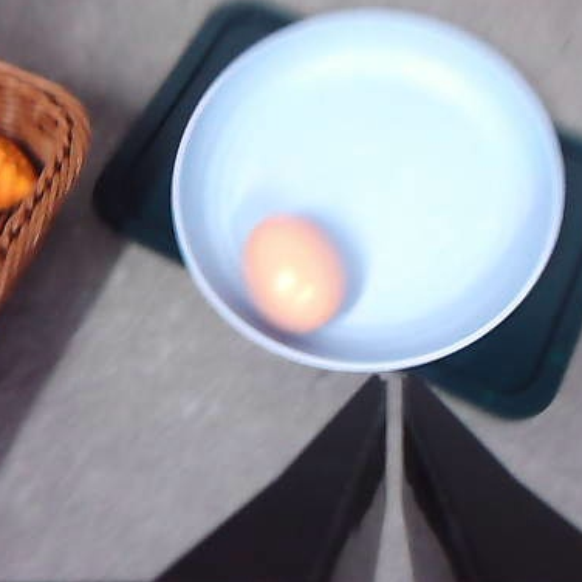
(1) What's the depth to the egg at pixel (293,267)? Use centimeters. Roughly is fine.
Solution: Looks like 33 cm.
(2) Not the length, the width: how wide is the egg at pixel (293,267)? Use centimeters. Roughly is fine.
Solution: Around 5 cm, I'd say.
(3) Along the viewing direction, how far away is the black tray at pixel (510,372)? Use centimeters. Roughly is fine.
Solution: Its depth is about 35 cm.
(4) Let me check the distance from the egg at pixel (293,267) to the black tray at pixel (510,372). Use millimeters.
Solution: My estimate is 122 mm.
